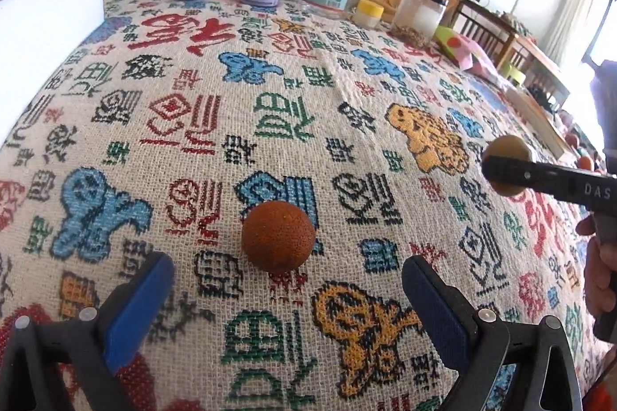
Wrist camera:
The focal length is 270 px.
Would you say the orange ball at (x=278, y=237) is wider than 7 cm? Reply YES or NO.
NO
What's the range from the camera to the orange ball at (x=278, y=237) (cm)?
10.5 cm
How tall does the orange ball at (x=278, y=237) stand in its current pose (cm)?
2.6 cm
